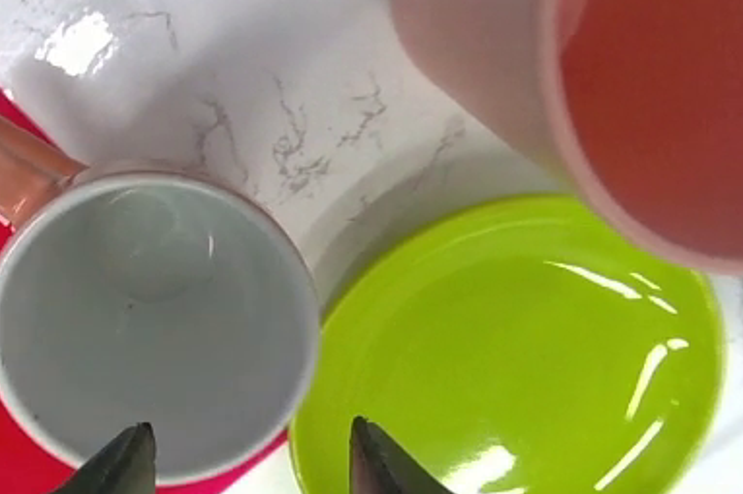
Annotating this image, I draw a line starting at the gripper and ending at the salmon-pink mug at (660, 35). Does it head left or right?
right
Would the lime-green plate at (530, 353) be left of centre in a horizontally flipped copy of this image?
yes
